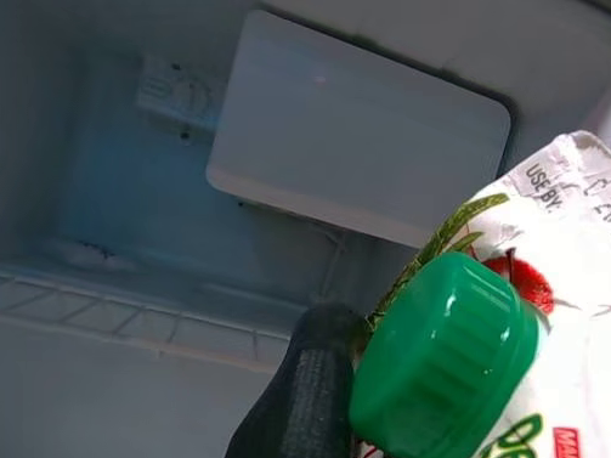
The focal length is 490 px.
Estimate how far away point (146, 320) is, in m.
0.35
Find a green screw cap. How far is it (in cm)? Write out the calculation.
Pixel: (452, 349)
Edges: (386, 451), (499, 277)
Apparent span = √((499 - 386)² + (451 - 277)²) = 207 px
Real span ≈ 2.7 cm
Distance = focal length × real span / apparent span = 490 × 2.7 / 207 = 6.4 cm
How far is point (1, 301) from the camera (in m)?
0.31
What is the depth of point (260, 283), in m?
0.53
